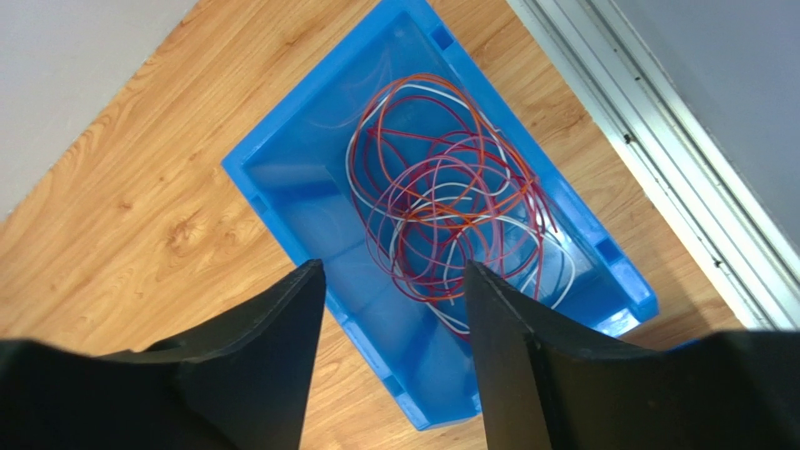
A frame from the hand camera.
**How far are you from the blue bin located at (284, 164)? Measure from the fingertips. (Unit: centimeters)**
Around 16.0 centimeters.

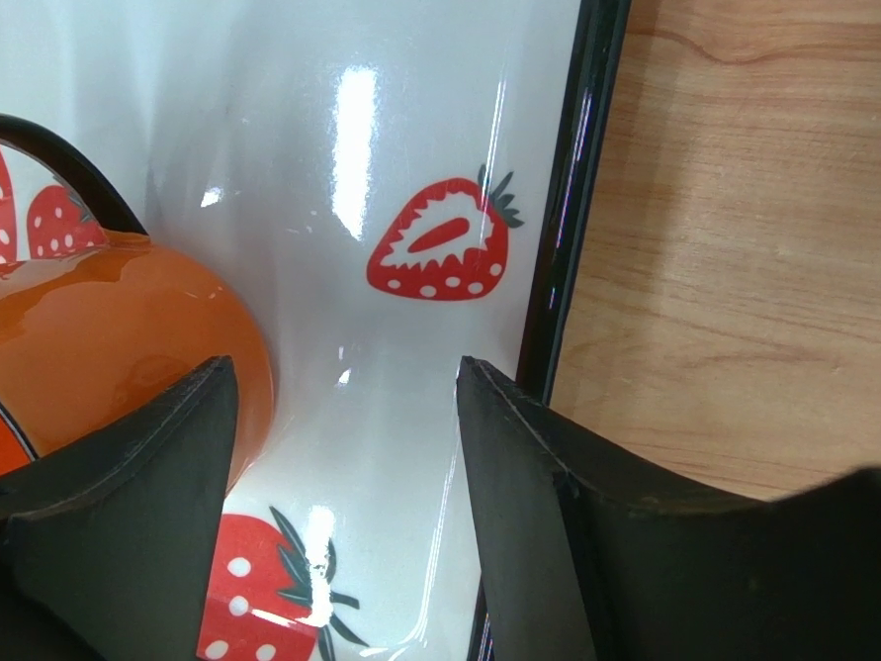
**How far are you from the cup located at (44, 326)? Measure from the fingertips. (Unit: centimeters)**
Around 6.5 centimeters.

